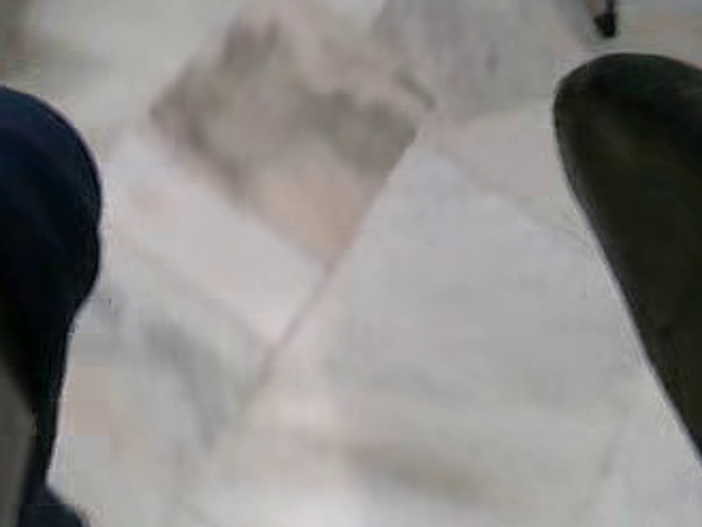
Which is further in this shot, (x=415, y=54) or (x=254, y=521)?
(x=415, y=54)

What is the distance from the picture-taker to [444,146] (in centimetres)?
103.4

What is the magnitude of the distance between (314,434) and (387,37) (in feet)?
1.833

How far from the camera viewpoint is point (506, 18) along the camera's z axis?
1.174 m

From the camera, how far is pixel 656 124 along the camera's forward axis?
82 millimetres

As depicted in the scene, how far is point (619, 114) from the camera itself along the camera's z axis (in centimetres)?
8.8

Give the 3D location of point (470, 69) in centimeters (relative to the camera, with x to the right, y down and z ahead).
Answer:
(15.0, -24.8, 111.0)

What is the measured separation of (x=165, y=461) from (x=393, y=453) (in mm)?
210

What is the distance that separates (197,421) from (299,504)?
0.399 feet

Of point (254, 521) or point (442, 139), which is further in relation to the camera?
point (442, 139)

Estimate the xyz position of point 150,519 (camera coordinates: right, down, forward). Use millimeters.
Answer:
(-178, 226, 769)

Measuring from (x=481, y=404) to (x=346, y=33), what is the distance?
533 millimetres

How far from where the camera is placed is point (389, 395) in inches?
33.64

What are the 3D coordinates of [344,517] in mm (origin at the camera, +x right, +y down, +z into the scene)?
(-8, 223, 790)

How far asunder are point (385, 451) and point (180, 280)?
0.270m

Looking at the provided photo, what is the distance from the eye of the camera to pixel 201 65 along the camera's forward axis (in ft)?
3.544

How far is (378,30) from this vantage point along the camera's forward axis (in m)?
1.140

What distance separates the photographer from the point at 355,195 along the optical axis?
3.221 ft

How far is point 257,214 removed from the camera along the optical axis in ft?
3.133

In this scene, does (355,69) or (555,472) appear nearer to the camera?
(555,472)

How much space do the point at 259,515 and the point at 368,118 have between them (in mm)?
490
